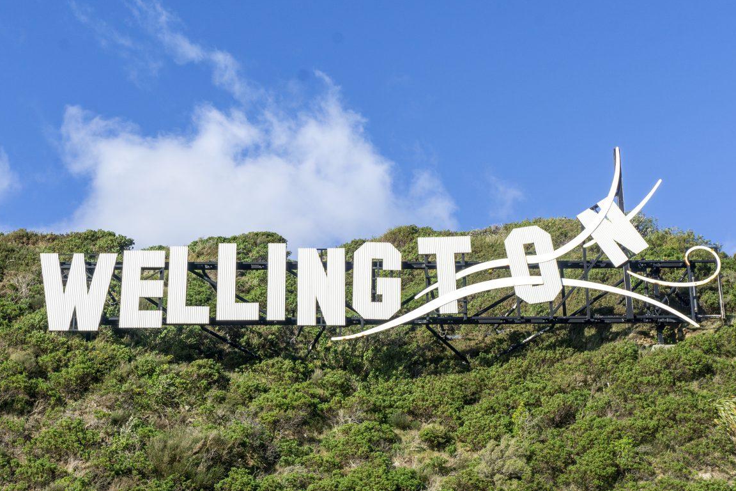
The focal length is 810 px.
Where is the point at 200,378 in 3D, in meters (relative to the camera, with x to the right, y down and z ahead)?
(-5.57, 4.44, 26.92)

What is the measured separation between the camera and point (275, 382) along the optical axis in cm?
2711

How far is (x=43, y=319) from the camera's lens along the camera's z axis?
29.5 meters

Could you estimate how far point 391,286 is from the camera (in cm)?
2807

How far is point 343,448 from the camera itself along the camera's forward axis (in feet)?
76.5

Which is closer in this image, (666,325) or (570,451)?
(570,451)

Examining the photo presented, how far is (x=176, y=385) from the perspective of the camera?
2606cm

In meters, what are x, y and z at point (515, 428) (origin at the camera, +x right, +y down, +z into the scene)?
(4.43, 5.49, 24.31)

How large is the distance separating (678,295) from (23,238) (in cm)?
3097

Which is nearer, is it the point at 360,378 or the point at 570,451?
the point at 570,451

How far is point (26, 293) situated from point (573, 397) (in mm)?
21651

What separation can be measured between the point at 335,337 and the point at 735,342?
13468mm

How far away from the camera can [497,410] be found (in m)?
25.3

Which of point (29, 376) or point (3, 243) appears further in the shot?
point (3, 243)

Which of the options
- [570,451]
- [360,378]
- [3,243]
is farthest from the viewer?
[3,243]

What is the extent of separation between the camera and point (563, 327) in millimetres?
30127

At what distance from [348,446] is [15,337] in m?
13.1

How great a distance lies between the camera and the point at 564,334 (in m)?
29.8

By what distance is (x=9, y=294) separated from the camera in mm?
32454

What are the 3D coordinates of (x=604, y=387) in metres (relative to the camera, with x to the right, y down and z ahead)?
(7.68, 4.62, 26.27)

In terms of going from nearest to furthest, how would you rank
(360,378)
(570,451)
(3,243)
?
1. (570,451)
2. (360,378)
3. (3,243)

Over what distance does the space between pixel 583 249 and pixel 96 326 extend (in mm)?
17219

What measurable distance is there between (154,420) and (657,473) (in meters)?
14.7
